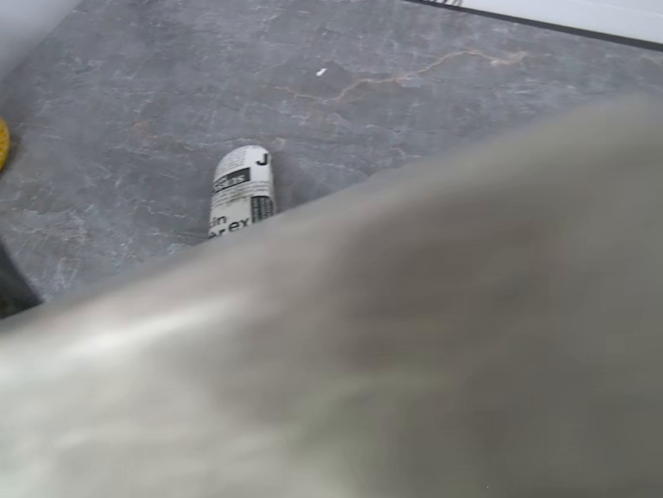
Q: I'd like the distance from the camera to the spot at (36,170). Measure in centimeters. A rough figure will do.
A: approximately 43 cm
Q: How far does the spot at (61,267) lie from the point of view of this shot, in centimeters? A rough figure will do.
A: approximately 37 cm
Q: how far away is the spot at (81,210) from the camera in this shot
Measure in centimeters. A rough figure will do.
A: approximately 40 cm
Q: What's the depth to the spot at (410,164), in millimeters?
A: approximately 412 mm
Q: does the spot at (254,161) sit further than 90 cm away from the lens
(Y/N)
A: N
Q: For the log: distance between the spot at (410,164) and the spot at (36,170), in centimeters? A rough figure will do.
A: approximately 43 cm
